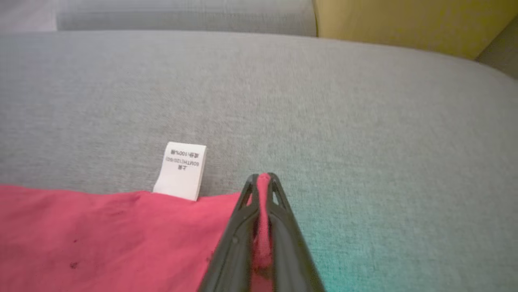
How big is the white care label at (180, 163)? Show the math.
Real span ≈ 3.1 cm
Opposite edges: (174, 196), (185, 143)
Span in the image = √((185 - 174)² + (196 - 143)²) = 54 px
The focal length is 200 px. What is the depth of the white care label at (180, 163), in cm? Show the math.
Depth = focal length × real span / span in the image = 200 × 3.1 / 54 = 11.5 cm
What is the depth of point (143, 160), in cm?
13.7
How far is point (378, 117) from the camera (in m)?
0.172
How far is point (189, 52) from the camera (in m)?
0.214
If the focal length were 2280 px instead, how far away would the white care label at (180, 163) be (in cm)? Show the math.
Depth = focal length × real span / span in the image = 2280 × 3.1 / 54 = 130.9 cm
